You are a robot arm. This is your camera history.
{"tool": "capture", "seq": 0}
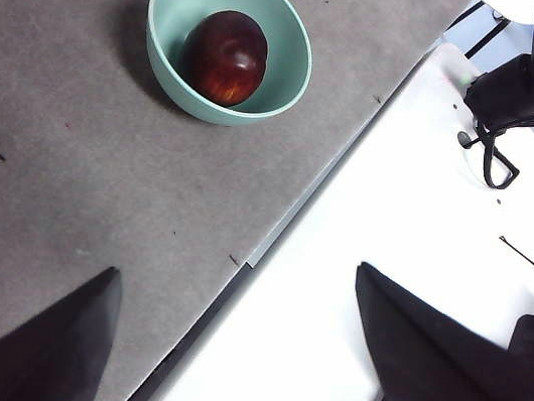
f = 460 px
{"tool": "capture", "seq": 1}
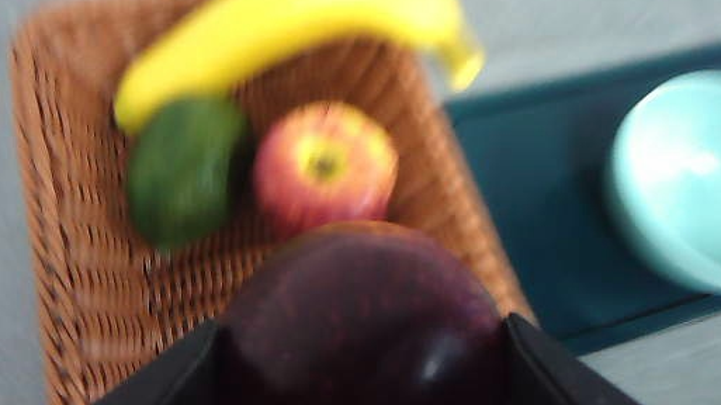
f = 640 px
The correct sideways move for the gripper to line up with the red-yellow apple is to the left.
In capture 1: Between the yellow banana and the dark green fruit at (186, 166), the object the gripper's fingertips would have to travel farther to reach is the yellow banana.
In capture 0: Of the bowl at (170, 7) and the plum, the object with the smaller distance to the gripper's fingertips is the plum.
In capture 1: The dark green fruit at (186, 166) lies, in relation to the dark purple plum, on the left side of it in the image.
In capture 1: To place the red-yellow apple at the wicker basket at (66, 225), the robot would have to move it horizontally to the left in the image.
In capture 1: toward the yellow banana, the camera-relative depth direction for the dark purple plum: farther
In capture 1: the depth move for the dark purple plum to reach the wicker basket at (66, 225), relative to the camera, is farther
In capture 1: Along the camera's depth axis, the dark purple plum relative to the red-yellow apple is closer.
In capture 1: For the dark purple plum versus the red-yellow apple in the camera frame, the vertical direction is down.
